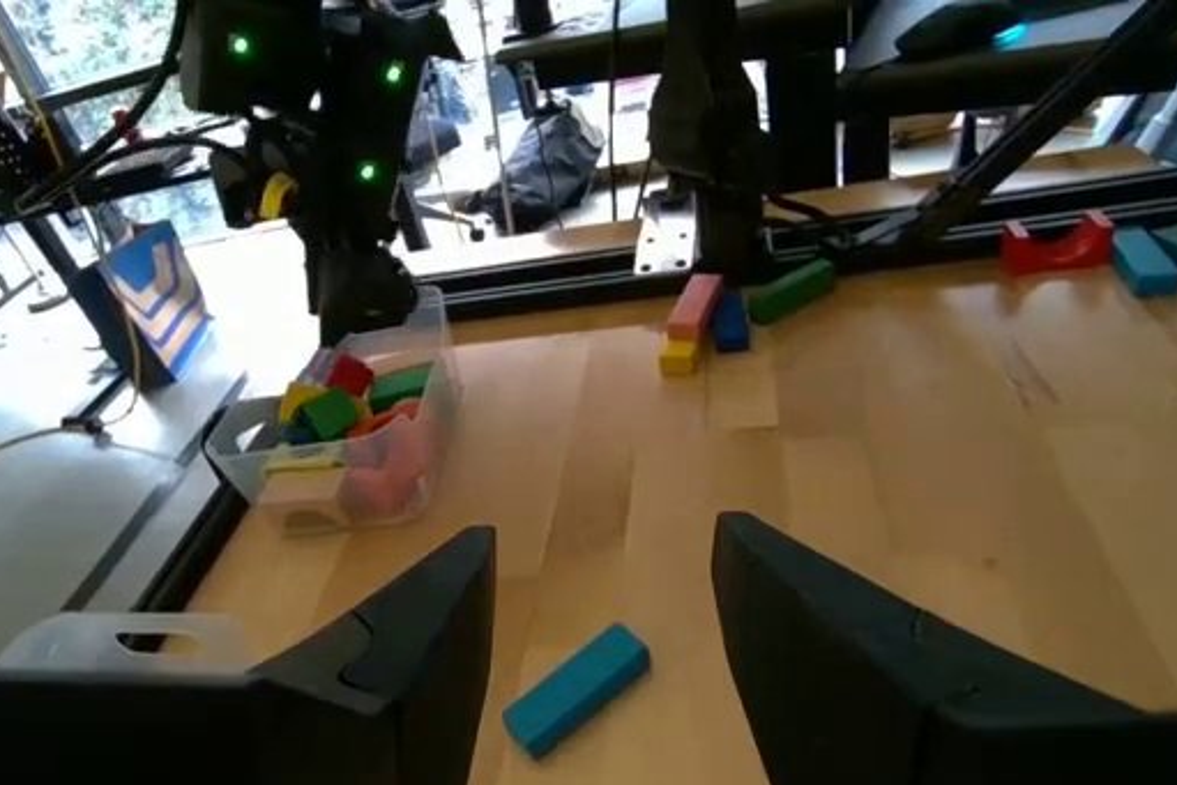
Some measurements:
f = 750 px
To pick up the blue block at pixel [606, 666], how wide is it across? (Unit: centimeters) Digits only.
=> 2.5
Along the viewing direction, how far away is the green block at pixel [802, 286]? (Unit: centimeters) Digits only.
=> 57.9
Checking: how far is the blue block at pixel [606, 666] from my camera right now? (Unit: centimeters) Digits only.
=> 36.2
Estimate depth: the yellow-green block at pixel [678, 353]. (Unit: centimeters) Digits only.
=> 55.2
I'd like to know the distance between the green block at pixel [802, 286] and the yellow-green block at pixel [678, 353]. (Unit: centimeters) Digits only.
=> 12.0
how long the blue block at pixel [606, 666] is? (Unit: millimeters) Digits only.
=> 75
